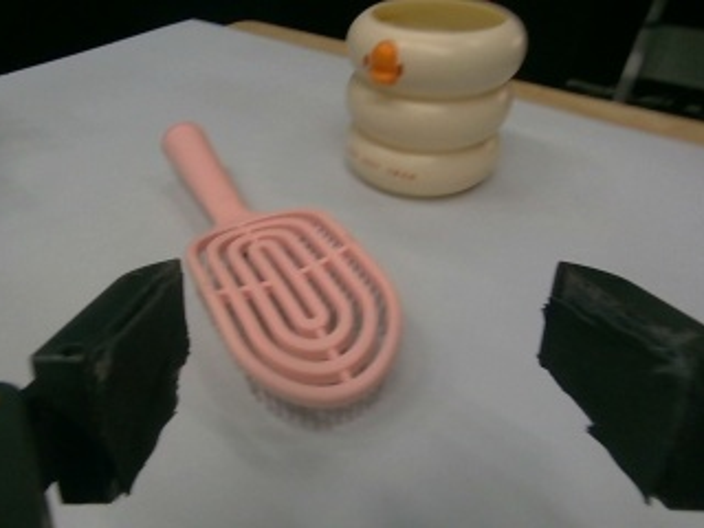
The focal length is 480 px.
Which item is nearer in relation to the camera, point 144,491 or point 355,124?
point 144,491

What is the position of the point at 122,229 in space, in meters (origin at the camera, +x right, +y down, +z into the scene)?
(-0.140, -0.021, 0.280)

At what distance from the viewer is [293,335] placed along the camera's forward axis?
0.183 m

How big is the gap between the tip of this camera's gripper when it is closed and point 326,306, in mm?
89

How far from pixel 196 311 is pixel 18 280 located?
0.105 meters

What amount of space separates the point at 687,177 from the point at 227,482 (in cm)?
34.7

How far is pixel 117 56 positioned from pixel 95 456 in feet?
1.872

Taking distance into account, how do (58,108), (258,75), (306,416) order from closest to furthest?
(306,416) → (58,108) → (258,75)

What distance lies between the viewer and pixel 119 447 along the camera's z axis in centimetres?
6.8

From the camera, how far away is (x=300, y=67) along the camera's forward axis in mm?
493

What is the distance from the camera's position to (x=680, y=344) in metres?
0.068

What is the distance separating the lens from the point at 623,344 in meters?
0.075

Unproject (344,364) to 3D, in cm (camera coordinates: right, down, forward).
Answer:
(-0.3, 3.7, 17.8)

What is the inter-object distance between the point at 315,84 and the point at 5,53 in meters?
0.856

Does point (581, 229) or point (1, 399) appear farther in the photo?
point (581, 229)

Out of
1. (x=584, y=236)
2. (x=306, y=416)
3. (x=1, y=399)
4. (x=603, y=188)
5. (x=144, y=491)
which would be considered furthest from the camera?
(x=603, y=188)

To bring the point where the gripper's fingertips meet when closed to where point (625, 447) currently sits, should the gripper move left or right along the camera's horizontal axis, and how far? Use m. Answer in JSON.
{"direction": "right", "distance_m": 0.041}

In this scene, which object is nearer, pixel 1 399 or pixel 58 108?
pixel 1 399

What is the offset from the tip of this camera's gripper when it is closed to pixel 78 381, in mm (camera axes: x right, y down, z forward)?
(-37, 9, -51)

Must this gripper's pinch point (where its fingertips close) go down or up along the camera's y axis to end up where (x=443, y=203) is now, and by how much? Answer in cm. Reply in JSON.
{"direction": "up", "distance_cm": 4.5}

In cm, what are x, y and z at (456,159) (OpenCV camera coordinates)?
(6.2, -6.3, 29.1)

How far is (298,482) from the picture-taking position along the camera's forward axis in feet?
0.564

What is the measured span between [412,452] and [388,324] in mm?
49

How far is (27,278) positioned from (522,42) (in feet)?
0.992

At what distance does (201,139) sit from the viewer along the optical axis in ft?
0.976

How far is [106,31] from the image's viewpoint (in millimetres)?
1089

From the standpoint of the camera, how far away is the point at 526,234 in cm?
28.5
